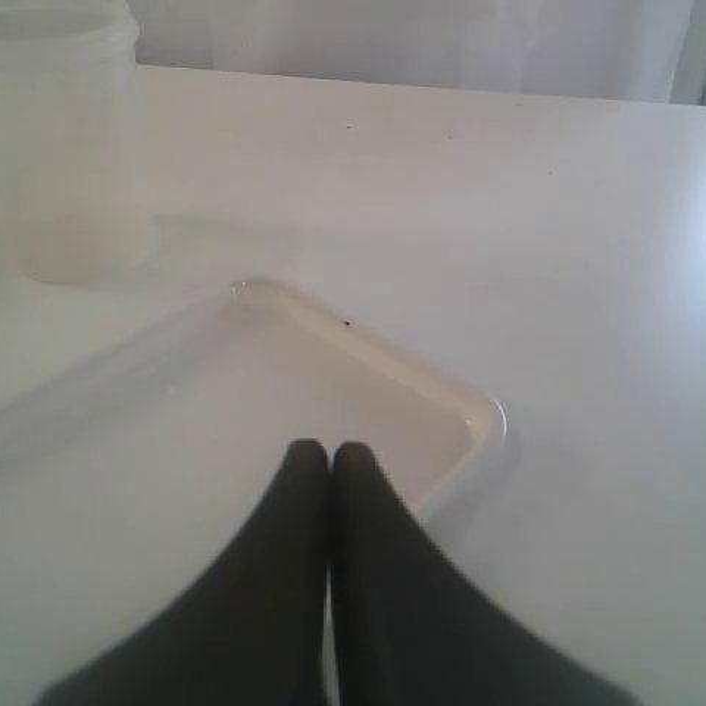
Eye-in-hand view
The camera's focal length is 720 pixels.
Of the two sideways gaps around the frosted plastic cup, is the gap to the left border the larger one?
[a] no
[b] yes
a
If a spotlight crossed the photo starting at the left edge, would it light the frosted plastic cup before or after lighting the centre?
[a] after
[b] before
b
